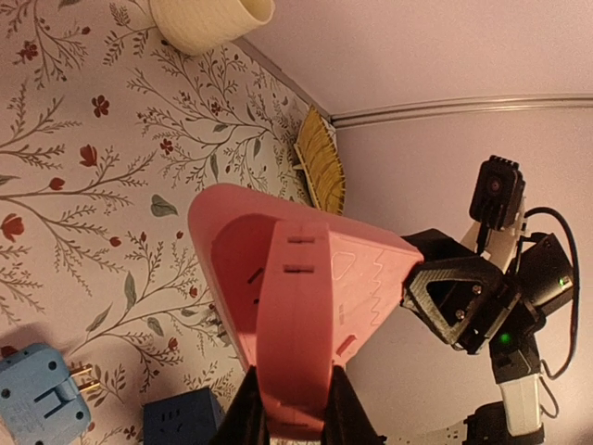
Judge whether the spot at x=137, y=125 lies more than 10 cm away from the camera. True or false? True
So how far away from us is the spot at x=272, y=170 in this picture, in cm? Approx. 43.9 cm
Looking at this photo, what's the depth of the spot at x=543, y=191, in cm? Approx. 58.9 cm
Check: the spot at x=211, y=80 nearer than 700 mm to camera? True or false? True
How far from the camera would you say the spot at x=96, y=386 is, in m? Approx. 0.173 m
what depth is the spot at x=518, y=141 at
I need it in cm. Approx. 61.3 cm
